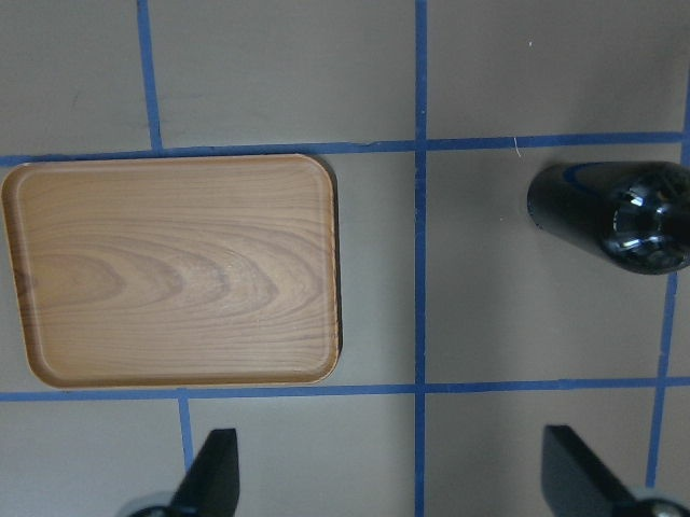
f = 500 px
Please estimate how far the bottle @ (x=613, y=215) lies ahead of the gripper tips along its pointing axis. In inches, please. 6.3 in
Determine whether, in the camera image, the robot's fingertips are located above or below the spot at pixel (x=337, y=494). above
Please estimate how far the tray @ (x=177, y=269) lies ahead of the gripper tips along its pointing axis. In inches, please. 12.8 in
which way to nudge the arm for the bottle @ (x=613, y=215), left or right right
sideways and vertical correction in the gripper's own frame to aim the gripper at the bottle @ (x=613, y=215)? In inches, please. 6.1 in to the right; 2.7 in up
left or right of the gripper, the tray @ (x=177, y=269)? left
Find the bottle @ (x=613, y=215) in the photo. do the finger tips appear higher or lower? lower
